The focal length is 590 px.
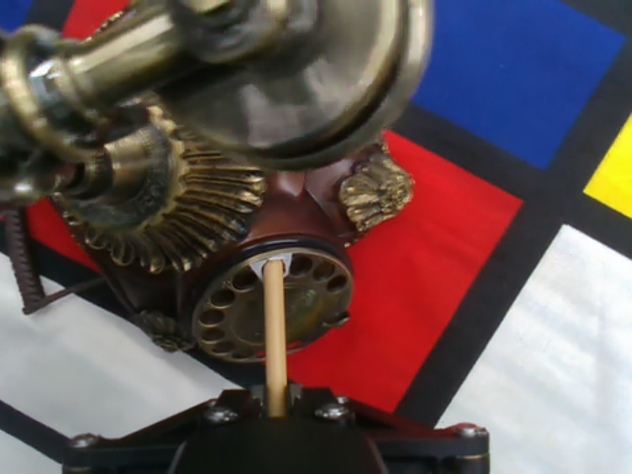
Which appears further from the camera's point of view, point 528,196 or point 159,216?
point 528,196

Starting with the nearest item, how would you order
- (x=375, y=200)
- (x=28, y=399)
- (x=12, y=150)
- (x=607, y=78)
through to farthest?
(x=12, y=150)
(x=375, y=200)
(x=607, y=78)
(x=28, y=399)

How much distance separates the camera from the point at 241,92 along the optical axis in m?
0.108

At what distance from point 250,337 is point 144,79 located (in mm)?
210

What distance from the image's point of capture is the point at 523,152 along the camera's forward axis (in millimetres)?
348

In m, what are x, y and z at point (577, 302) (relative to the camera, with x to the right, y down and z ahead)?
(0.154, 0.038, 0.361)

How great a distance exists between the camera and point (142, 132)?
0.692 feet

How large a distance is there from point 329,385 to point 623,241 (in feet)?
0.635

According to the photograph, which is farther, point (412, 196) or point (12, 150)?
point (412, 196)

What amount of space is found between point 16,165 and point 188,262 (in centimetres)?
16.2

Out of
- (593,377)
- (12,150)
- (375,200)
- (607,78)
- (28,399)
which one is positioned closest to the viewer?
(12,150)

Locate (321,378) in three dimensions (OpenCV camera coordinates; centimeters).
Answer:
(0.4, 9.1, 38.3)

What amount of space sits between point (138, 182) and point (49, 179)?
0.346 ft

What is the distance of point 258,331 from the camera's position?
0.294m

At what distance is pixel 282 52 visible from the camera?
105 mm

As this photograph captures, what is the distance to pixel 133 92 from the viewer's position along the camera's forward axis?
0.103 m

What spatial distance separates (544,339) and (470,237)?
2.98 inches

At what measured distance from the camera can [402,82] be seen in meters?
0.122

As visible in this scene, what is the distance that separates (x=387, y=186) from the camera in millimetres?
318

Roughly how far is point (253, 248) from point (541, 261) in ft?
0.611

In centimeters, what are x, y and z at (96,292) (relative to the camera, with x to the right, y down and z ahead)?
(-14.4, 3.7, 38.5)

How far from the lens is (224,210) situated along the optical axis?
25.5cm
